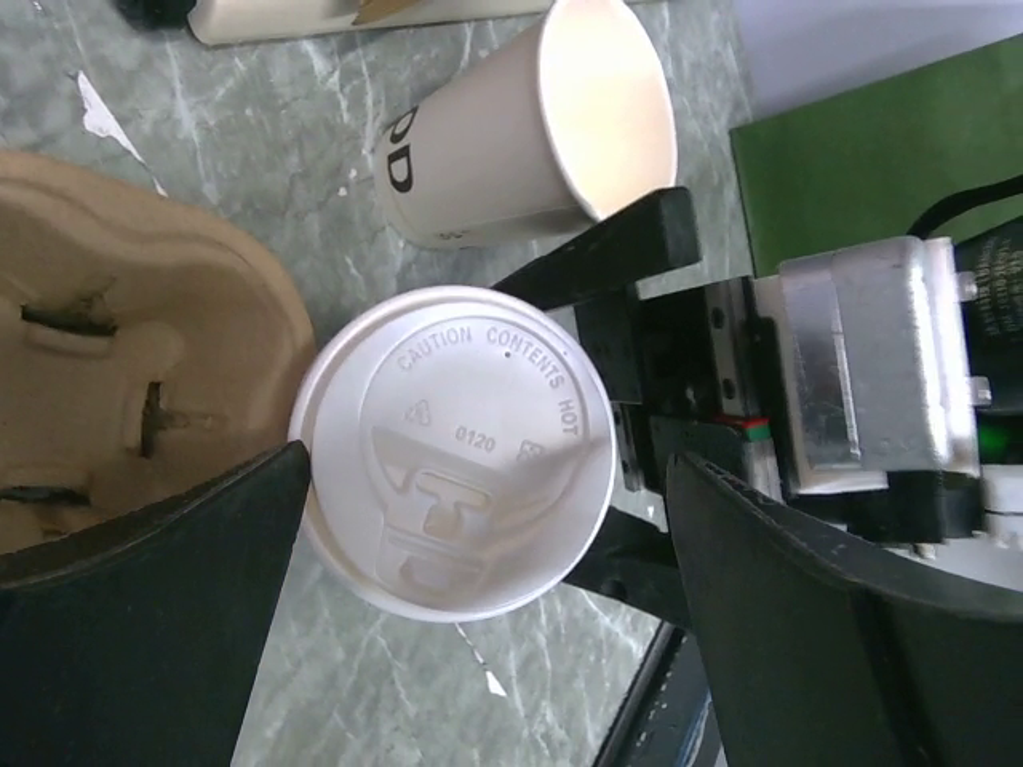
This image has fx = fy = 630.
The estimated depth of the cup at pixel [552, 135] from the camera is 21.0 centimetres.
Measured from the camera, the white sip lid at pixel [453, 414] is 16.3 centimetres away.
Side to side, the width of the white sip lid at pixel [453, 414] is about 8.4 centimetres.
